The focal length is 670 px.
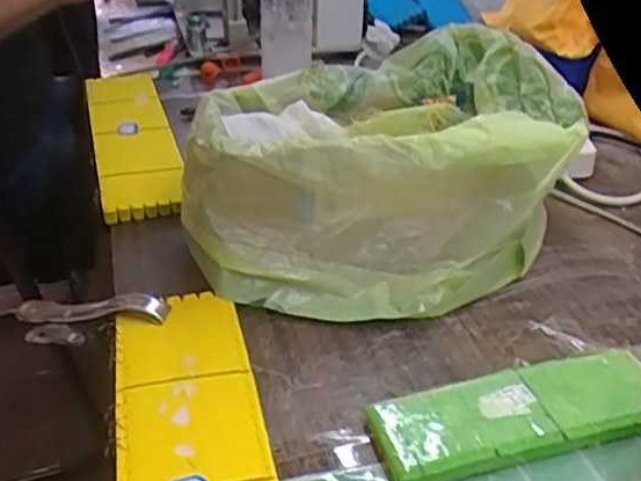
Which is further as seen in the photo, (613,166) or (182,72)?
(182,72)

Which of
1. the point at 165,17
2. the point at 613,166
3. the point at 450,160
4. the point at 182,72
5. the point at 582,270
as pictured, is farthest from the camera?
the point at 165,17

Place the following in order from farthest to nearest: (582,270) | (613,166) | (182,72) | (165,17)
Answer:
(165,17)
(182,72)
(613,166)
(582,270)

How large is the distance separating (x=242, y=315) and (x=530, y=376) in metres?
0.195

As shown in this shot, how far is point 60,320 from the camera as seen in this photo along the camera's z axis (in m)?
0.478

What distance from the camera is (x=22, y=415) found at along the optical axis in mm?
1484

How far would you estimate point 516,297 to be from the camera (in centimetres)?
49.8

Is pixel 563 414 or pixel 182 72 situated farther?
pixel 182 72

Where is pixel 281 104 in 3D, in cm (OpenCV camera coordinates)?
(-3.3, -11.3, 56.1)

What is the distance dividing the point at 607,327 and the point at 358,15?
0.604 m

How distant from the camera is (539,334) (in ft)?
1.510

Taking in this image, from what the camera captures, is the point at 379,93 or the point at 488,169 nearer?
the point at 488,169

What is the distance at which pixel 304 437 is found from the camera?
1.254 ft

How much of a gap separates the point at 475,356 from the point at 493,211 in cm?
10.8

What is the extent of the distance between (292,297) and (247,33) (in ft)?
1.819

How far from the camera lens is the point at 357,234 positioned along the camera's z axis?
0.491 m

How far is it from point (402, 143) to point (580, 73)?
393 mm

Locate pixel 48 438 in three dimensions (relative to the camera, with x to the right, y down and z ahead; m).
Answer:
(-0.640, 0.465, 1.557)

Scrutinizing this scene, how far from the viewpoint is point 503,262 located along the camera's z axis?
496 mm

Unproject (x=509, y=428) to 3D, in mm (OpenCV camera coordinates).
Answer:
(105, 105, 375)

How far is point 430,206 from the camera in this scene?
0.488m

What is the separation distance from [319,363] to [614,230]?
1.006 feet

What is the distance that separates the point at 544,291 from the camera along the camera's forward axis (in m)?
0.506
